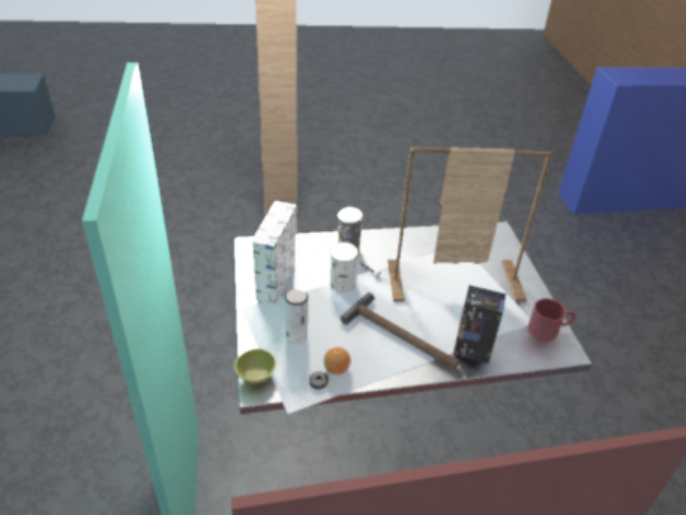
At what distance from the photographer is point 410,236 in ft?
5.890

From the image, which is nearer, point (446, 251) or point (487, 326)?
point (487, 326)

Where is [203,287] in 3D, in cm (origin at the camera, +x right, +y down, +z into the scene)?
(-63.1, 13.6, 285.8)

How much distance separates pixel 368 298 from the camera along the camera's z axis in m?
1.552

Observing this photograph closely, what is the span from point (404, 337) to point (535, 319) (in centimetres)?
32.7

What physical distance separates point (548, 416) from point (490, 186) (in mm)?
1308

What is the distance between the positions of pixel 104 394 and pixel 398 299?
138.3 centimetres

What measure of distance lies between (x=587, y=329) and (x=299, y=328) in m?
1.800

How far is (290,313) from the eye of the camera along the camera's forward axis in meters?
1.395

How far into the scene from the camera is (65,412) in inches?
92.06

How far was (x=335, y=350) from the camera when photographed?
4.514 ft

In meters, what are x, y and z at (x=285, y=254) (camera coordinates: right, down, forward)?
(-0.142, -0.008, 1.557)

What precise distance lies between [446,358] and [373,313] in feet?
0.710

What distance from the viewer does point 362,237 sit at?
178.0cm

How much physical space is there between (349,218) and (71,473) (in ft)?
4.375

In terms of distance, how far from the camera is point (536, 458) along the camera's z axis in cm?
106.0

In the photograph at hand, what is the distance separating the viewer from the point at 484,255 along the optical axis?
157.5 centimetres

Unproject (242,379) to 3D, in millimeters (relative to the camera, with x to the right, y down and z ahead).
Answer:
(-213, 260, 1347)

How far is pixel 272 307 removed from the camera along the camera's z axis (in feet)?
5.093
